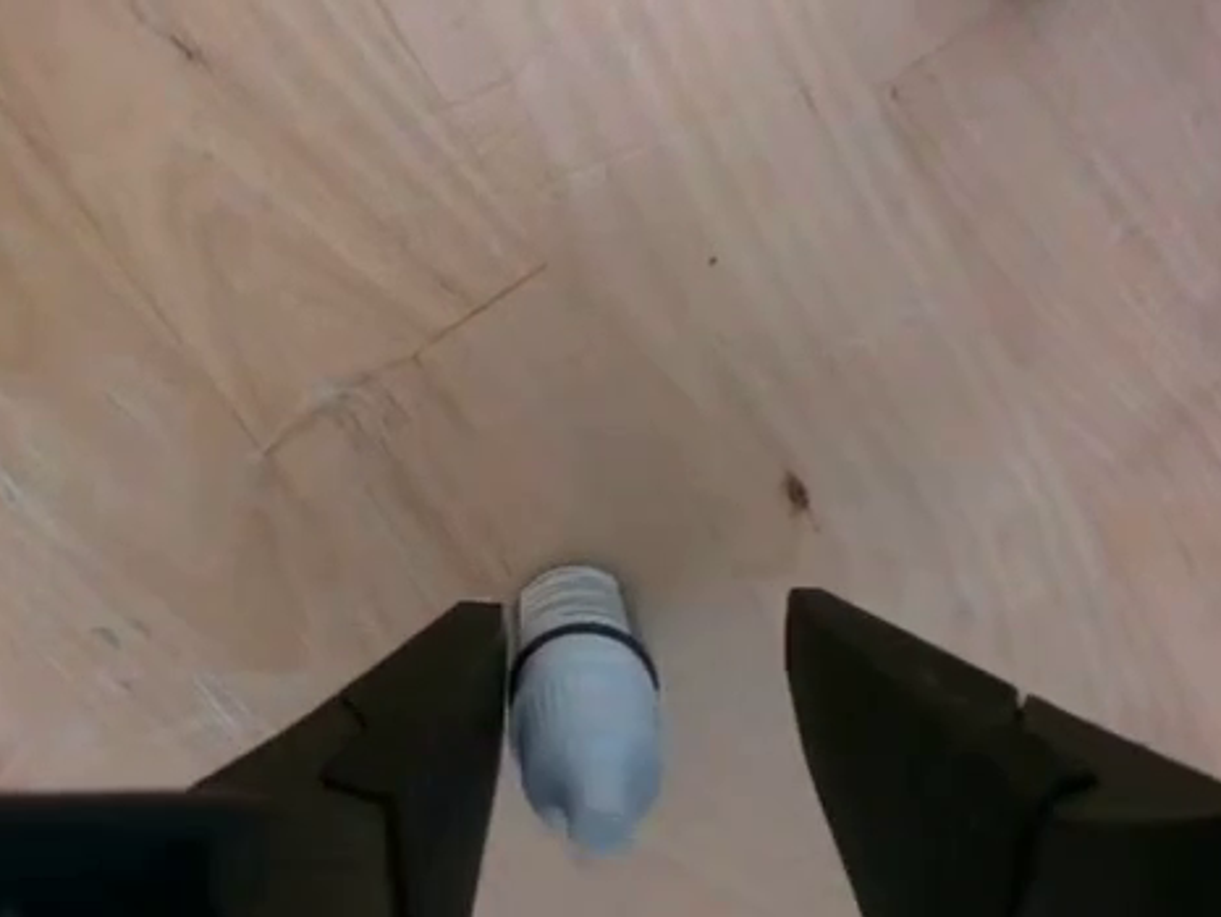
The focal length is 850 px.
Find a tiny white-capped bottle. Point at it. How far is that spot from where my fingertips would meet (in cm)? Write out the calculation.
Where the fingertips would meet: pixel (650, 619), depth ≈ 10.9 cm
Tiny white-capped bottle: pixel (582, 669), depth ≈ 9.0 cm
Forward = object depth - fingertip depth = 9.0 - 10.9 = -1.9 cm
Right of the fingertips ≈ -0.9 cm
Down from the fingertips ≈ 0.2 cm
Straight-line distance = sqrt(forward^2 + right^2 + down^2) = sqrt((-1.9)^2 + (-0.9)^2 + 0.2^2) = 2.1 cm
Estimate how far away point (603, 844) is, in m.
0.08
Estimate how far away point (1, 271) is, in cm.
10.9
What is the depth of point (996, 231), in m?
0.11
